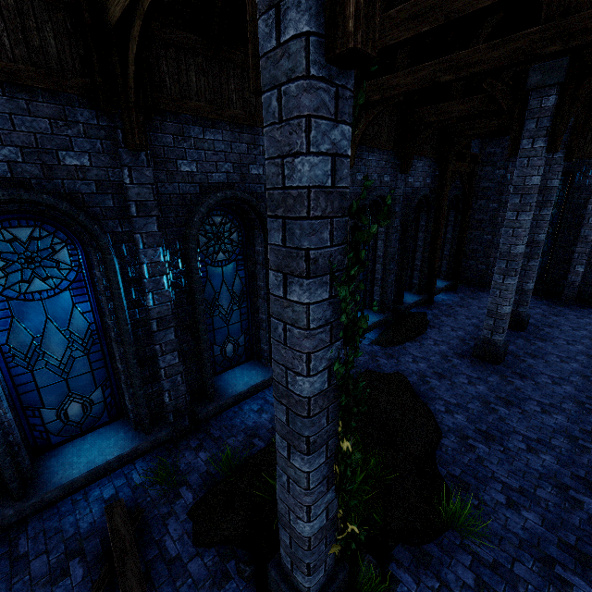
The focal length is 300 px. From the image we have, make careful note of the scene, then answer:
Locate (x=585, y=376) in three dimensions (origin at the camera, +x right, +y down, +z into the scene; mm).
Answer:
(7646, 2134, 7805)

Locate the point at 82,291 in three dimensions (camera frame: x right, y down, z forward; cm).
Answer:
(-339, -7, 470)

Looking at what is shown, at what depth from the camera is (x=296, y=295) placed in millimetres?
2152

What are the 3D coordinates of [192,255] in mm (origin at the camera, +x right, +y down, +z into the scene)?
(-1791, -699, 5141)

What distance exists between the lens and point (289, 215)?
2.03 meters

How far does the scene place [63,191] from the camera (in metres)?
3.97

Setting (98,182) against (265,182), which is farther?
(265,182)

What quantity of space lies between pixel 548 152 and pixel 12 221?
10266 millimetres

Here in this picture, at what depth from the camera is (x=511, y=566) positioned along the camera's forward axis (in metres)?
3.86

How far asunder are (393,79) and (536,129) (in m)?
3.58

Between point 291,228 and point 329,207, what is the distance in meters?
0.30

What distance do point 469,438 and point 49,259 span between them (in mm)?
7973

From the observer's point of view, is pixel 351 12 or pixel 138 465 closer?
pixel 351 12

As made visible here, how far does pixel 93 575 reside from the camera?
3830mm

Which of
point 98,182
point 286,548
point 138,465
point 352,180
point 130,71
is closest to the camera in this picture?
point 286,548

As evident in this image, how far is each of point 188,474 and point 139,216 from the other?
445 centimetres

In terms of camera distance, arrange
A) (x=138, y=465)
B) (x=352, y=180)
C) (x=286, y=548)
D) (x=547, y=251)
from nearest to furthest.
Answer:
(x=286, y=548), (x=138, y=465), (x=352, y=180), (x=547, y=251)

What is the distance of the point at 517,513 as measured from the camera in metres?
4.49

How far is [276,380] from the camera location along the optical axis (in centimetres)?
259

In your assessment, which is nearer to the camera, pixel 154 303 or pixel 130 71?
pixel 130 71

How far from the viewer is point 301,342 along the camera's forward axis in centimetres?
224

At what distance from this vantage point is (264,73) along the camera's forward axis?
74.8 inches

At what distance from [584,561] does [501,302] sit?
18.3ft
